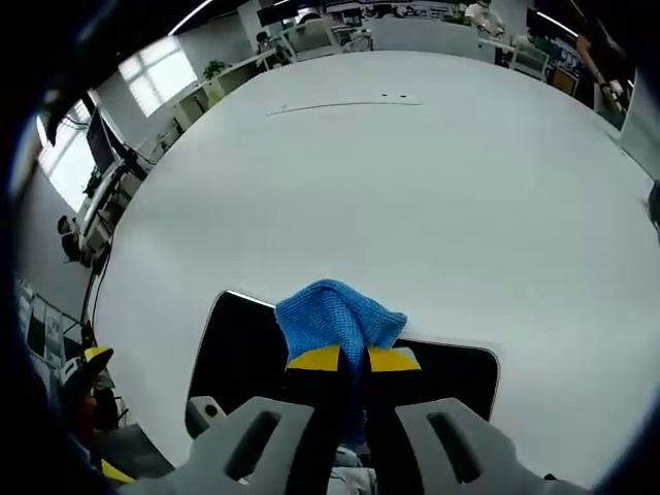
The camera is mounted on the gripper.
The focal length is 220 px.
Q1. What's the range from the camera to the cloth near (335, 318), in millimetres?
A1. 106 millimetres

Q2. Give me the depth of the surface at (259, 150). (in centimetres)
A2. 27.4 centimetres

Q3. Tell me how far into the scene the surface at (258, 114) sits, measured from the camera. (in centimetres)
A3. 35.3 centimetres

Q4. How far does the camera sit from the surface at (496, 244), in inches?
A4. 5.8 inches

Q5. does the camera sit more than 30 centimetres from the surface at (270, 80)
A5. yep

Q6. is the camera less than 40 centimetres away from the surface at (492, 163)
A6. yep

